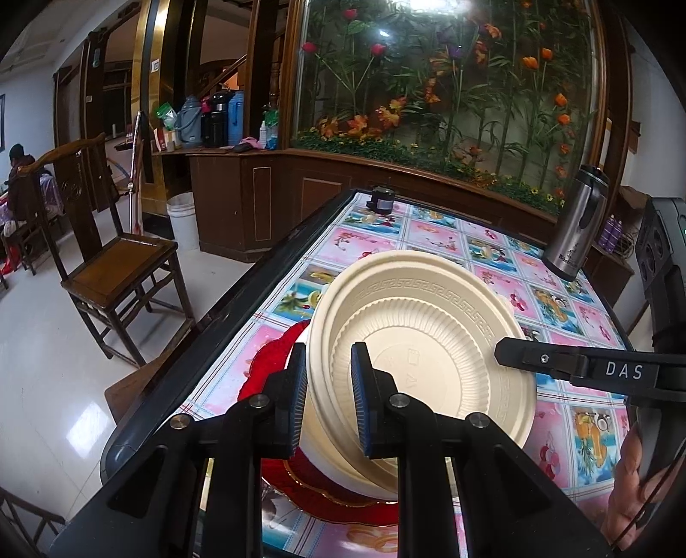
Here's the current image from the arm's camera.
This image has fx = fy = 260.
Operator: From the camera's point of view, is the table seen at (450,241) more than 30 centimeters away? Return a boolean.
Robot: true
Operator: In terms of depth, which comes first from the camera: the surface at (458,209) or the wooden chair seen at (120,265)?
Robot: the wooden chair seen at (120,265)
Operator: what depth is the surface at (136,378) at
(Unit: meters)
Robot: 0.439 meters
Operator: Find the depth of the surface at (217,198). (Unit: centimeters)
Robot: 147.6 centimeters
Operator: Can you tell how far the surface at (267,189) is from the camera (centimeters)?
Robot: 147.6 centimeters
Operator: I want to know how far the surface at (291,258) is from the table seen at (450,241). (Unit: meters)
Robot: 0.368 meters
